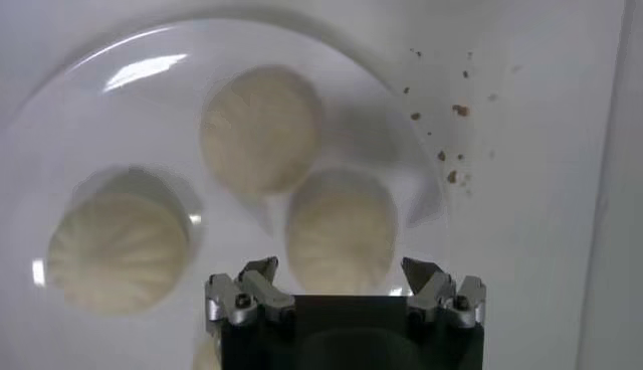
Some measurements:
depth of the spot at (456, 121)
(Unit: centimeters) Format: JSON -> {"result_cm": 27.1}
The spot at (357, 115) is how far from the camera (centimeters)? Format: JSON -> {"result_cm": 24.7}
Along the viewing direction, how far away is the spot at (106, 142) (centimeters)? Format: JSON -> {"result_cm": 22.1}
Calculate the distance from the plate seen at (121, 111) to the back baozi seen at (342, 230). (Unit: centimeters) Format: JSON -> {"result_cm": 17.7}
